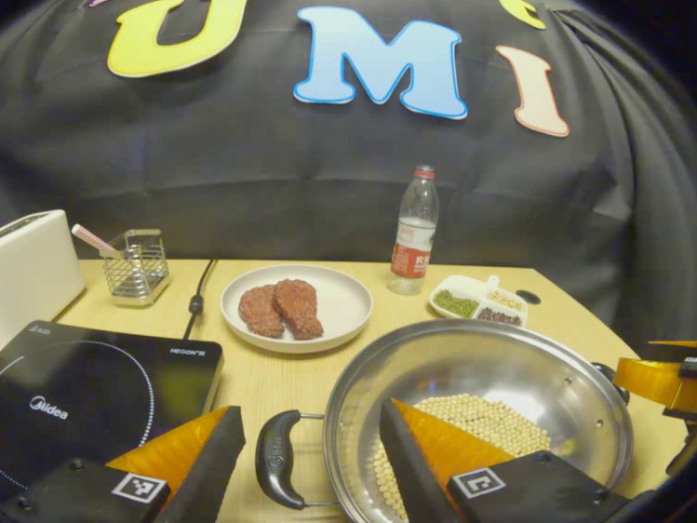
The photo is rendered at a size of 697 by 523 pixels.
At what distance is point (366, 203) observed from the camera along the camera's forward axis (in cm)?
59.9

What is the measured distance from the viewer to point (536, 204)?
0.633 m

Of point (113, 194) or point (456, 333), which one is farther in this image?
point (113, 194)

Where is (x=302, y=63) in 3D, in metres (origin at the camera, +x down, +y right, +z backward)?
(-0.453, -0.069, -0.467)

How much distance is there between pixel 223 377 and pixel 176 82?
612mm

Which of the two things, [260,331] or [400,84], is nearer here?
[260,331]

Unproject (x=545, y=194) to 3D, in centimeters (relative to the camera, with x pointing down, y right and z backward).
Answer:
(-20.3, 51.3, -62.5)

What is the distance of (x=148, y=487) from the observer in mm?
48

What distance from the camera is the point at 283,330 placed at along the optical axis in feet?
1.173

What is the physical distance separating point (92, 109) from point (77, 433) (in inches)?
26.98

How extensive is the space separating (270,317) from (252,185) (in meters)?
0.316

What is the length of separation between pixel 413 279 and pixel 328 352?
0.723 feet

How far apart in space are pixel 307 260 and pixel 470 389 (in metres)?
0.441

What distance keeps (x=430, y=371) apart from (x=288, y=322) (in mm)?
191

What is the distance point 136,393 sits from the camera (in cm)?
17.5

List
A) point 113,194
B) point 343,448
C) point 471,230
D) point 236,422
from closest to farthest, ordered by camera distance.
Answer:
point 236,422, point 343,448, point 113,194, point 471,230

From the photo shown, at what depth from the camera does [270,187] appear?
0.553 metres

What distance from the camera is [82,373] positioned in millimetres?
171

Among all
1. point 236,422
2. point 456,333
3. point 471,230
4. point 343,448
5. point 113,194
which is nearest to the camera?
point 236,422

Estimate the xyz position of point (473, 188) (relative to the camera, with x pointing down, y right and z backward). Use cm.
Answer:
(-18.6, 28.3, -60.9)

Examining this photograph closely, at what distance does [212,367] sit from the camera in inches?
9.09

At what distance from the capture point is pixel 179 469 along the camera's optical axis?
68 millimetres

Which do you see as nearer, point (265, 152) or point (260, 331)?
point (260, 331)
